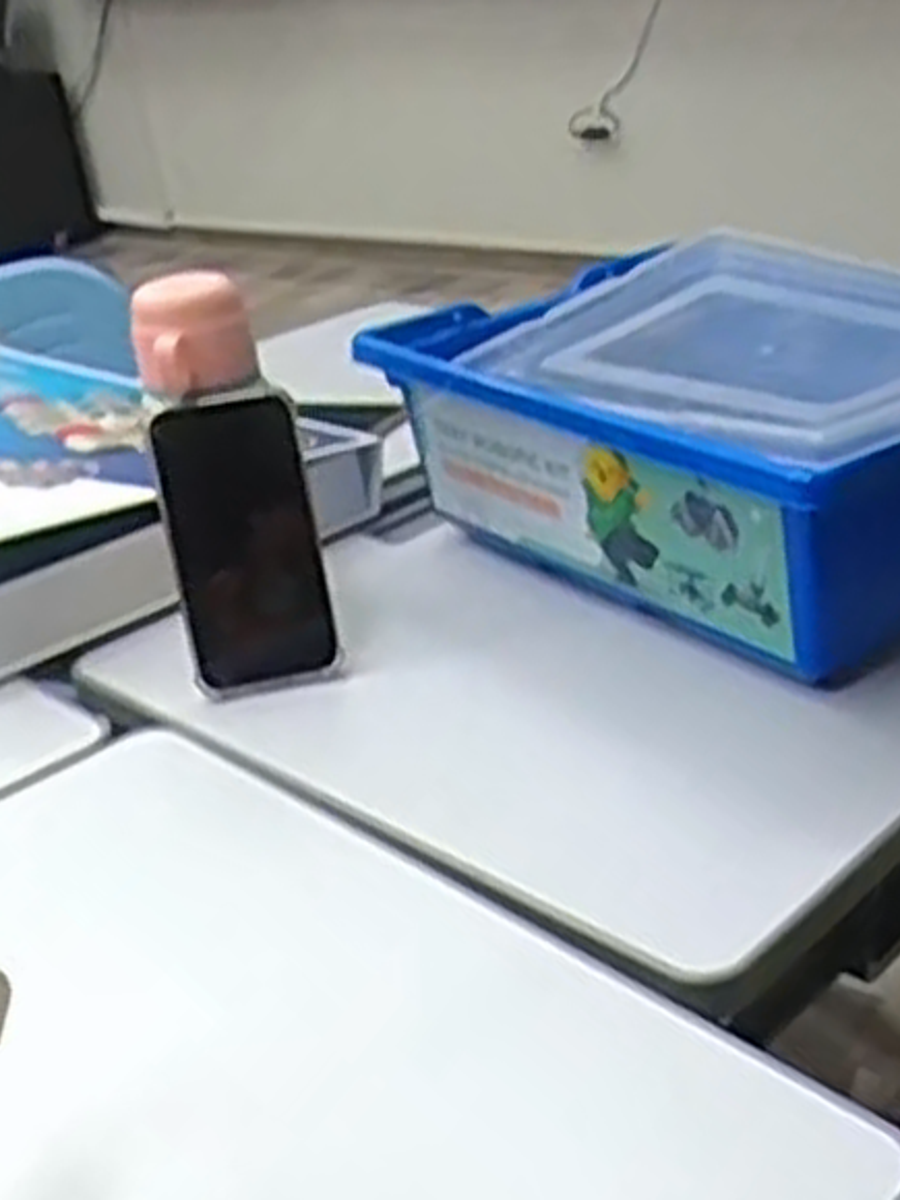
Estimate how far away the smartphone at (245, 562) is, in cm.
81.9
